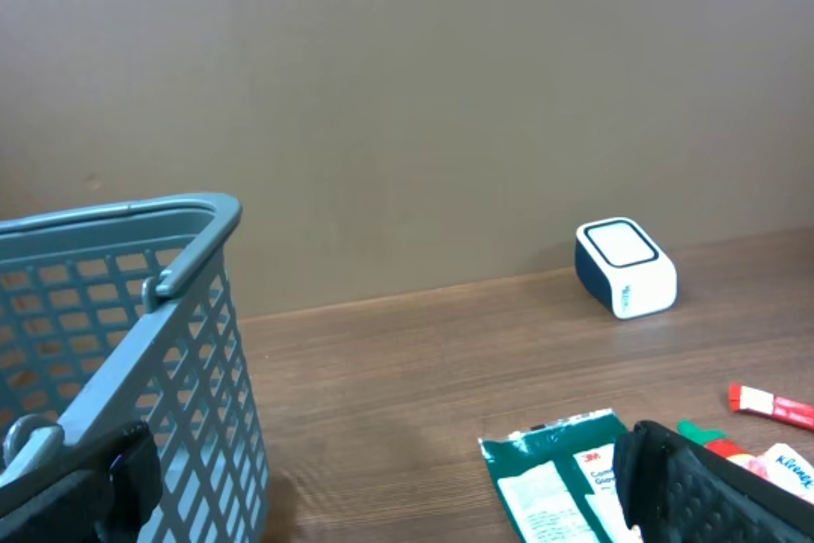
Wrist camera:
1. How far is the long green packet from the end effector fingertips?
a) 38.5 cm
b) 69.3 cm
a
